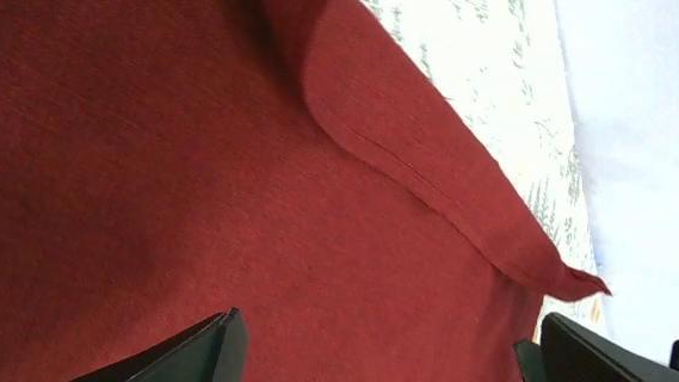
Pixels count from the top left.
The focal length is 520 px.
fingertips to the dark red cloth seen at [184, 152] - 7.8 cm
